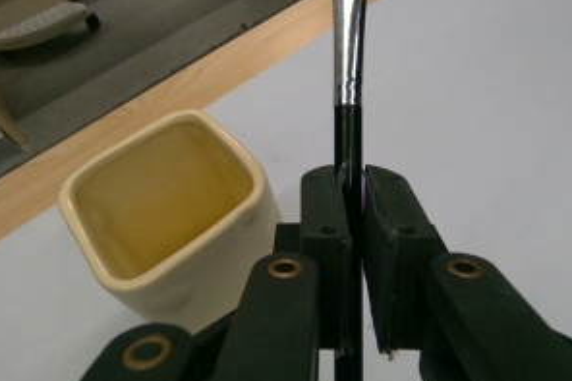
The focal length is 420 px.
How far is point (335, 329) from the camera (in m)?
0.080
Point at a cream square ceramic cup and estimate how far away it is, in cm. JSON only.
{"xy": [169, 209], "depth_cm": 25.4}
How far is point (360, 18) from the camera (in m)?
0.095
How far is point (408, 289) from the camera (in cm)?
8.0
